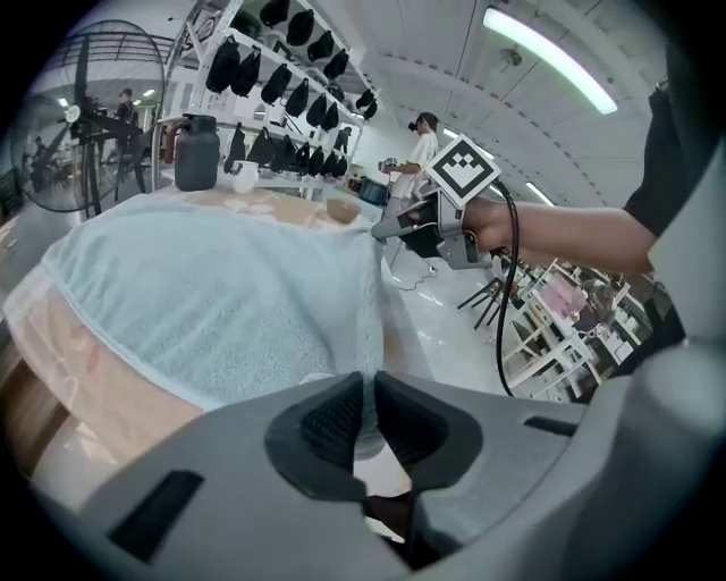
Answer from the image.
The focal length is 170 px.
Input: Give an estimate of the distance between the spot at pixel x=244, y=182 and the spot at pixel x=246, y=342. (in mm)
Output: 525 millimetres
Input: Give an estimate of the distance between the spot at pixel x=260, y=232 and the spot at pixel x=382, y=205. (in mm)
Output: 1584 millimetres
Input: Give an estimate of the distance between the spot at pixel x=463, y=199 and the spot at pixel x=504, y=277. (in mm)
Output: 2167 millimetres
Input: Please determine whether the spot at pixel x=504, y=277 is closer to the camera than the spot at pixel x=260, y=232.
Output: no
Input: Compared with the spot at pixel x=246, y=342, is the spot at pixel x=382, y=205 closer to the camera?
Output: no
